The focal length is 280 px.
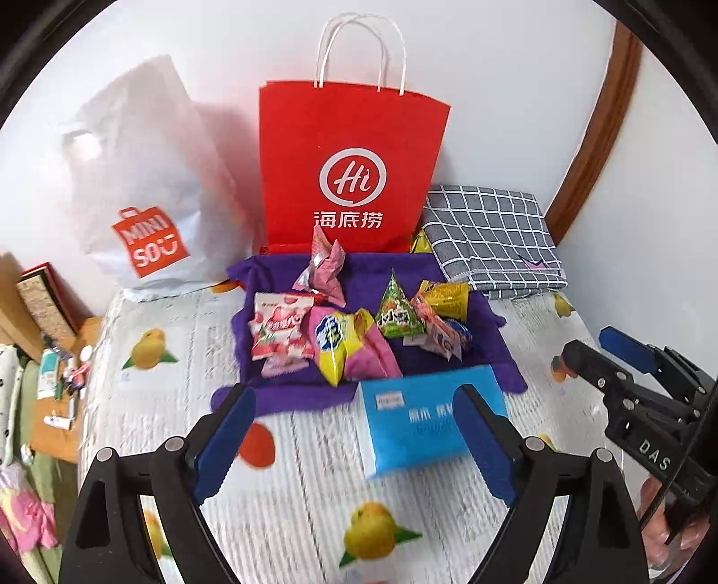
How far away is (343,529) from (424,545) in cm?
8.6

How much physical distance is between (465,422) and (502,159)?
0.55m

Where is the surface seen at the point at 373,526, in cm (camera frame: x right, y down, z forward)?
(1.8, 21.0, 21.1)

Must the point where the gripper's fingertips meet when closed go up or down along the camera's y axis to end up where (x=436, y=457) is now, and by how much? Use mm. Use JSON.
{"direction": "down", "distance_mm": 94}

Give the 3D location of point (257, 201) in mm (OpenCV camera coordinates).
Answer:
(-163, -185, 416)

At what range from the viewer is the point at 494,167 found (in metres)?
0.45

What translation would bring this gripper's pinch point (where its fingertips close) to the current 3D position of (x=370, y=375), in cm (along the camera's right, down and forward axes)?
(1.7, 3.1, 15.4)

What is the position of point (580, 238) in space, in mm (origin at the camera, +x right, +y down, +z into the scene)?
(584, -190, 518)

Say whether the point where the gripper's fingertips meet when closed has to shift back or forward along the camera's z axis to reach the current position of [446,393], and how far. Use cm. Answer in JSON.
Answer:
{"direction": "forward", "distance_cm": 12.1}

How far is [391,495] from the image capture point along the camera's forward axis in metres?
0.23

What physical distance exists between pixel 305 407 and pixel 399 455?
112 millimetres

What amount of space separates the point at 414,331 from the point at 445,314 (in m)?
0.07

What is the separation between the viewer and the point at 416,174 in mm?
327

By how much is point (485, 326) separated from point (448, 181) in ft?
0.96

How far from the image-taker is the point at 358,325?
0.995 feet

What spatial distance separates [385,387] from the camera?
251 mm

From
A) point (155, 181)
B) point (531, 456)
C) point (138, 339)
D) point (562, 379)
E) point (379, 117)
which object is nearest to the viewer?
point (531, 456)

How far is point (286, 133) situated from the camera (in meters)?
0.25

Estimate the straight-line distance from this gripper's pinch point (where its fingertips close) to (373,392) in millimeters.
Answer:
124

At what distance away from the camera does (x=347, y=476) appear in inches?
9.59

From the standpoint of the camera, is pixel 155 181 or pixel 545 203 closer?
pixel 155 181

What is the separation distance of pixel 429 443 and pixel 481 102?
0.51 metres

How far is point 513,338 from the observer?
0.39m

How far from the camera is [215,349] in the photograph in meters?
0.31

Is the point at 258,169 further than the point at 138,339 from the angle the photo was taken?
Yes

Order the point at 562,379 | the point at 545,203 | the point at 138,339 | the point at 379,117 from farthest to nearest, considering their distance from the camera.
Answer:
the point at 545,203 → the point at 562,379 → the point at 138,339 → the point at 379,117
